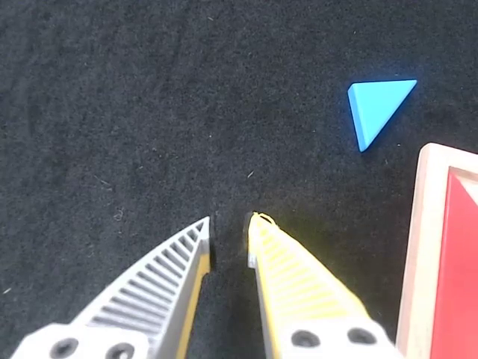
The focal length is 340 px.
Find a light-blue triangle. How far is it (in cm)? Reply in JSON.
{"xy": [377, 108], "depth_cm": 16.3}
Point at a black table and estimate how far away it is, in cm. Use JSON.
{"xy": [113, 112], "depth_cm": 16.9}
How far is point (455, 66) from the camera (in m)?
0.181
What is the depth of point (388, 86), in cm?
16.6
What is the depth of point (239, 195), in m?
0.158
